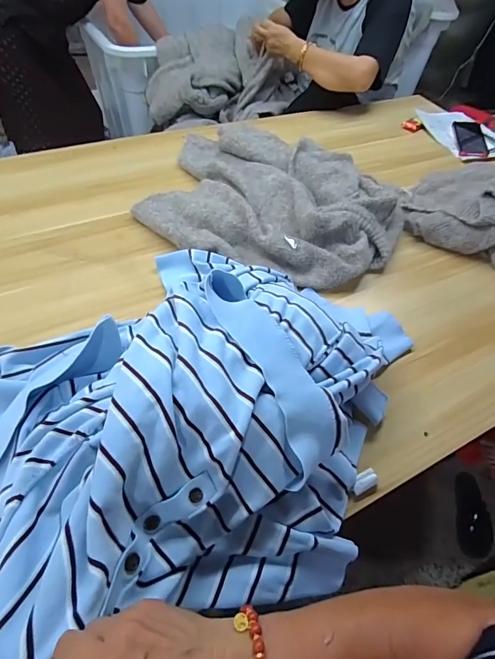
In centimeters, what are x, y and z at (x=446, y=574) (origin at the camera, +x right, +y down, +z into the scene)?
(54.9, 67.7, 103.2)

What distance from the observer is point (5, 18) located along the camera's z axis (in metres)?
1.128

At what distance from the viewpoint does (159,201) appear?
75.8 centimetres

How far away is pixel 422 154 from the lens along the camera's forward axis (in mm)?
1052

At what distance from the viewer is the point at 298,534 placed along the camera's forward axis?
40.5cm

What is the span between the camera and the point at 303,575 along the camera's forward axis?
41.2 cm

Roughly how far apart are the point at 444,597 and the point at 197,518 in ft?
0.738

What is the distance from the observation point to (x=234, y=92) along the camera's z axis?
127.0 cm

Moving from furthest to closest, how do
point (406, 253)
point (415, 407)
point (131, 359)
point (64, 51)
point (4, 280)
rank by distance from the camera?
point (64, 51)
point (406, 253)
point (4, 280)
point (415, 407)
point (131, 359)

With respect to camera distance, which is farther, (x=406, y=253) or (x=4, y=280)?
(x=406, y=253)

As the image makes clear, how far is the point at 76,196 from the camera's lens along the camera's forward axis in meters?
0.843

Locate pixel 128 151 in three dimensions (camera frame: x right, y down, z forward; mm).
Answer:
(-297, -444, 933)

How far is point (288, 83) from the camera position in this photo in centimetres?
137.2

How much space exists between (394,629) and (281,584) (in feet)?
0.548

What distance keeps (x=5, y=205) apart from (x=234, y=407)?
0.726 m

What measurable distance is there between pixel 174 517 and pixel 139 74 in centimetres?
142.2

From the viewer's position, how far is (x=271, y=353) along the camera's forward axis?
0.424 metres

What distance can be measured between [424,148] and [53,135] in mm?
1315

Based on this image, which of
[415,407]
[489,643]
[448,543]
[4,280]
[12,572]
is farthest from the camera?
[448,543]

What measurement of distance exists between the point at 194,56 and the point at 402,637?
1.492 meters

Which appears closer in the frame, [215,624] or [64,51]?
[215,624]

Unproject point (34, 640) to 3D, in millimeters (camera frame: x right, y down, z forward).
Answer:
(-148, 215, 259)

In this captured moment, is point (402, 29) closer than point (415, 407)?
No
